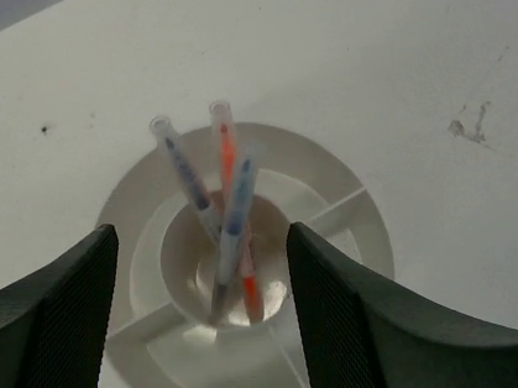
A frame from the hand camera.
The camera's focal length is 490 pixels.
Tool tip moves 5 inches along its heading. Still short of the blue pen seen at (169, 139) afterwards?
No.

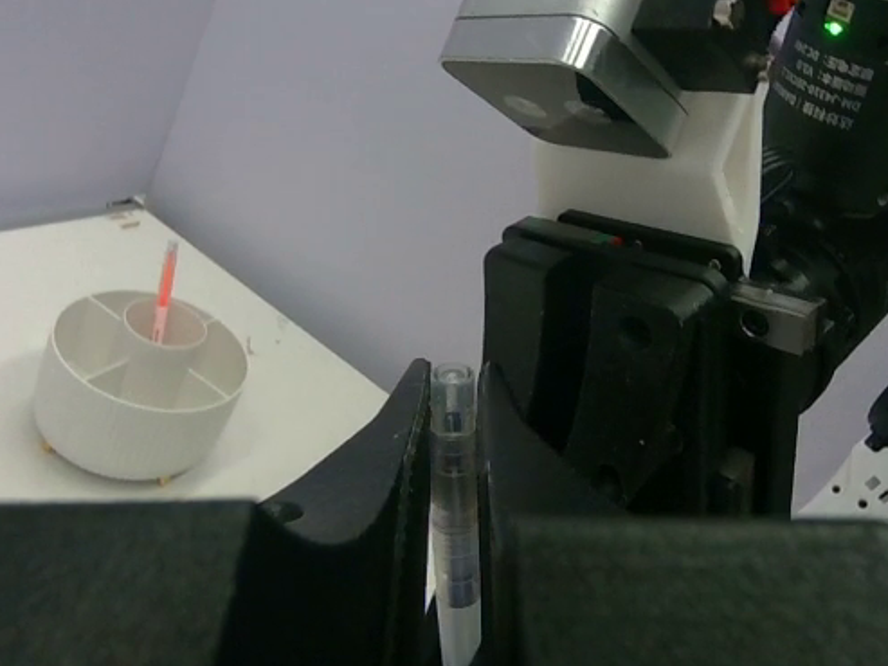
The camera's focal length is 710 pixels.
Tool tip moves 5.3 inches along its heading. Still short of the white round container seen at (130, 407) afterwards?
Yes.

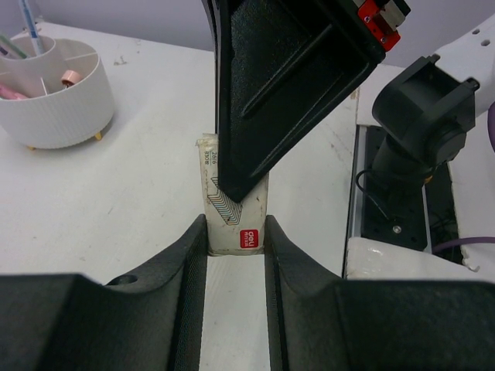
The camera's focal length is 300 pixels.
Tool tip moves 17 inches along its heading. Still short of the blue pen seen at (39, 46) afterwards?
No.

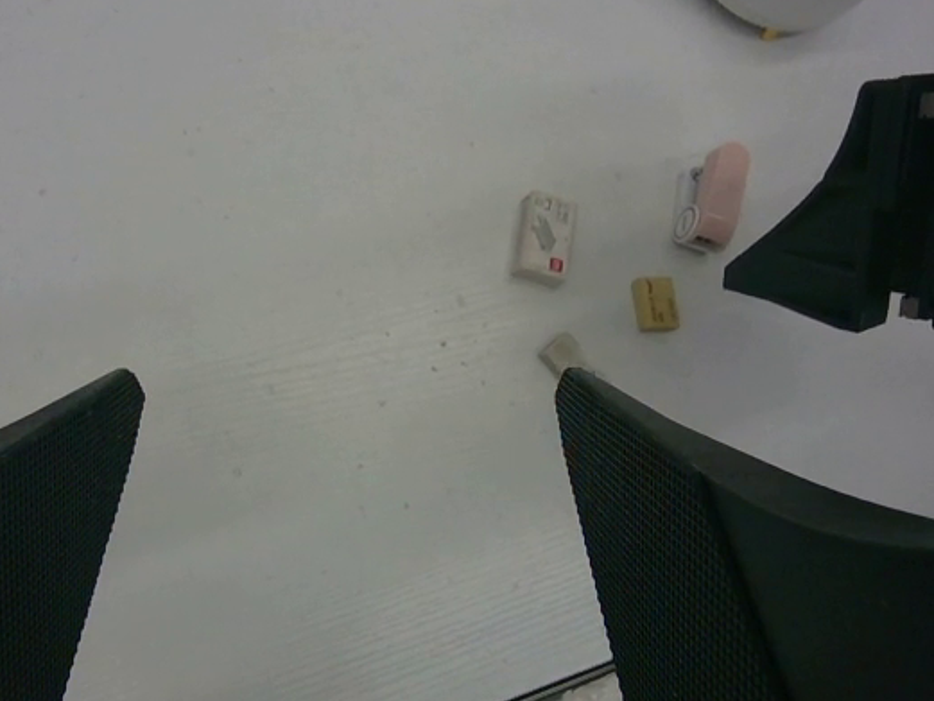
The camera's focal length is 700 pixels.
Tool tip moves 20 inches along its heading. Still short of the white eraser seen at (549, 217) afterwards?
No.

